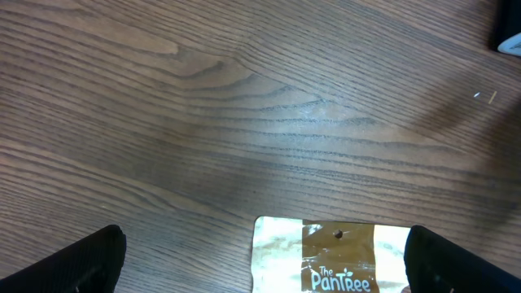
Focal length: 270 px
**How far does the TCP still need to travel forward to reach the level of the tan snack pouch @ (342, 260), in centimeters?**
Around 11.1 cm forward.

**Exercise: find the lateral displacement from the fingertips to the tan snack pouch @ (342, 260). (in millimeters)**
It comes to 79 mm right.

